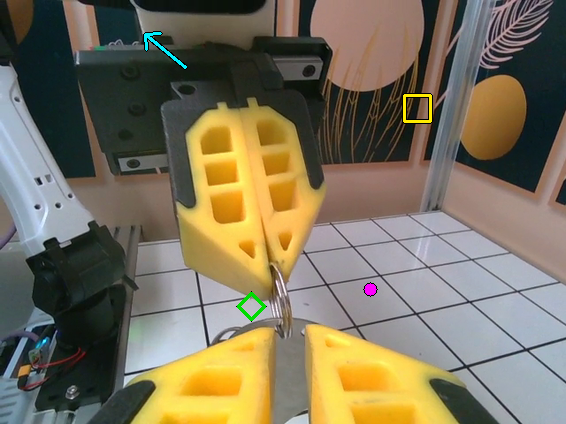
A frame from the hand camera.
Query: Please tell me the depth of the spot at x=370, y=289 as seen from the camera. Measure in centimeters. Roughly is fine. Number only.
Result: 56
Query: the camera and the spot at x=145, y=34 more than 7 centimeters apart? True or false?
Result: true
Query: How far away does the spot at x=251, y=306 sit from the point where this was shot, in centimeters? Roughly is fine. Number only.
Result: 51
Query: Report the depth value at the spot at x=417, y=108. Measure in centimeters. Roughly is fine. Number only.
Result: 81
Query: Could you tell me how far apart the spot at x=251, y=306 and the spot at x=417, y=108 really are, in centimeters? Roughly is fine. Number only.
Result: 60
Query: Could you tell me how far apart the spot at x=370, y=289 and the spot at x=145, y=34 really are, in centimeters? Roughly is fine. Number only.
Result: 51
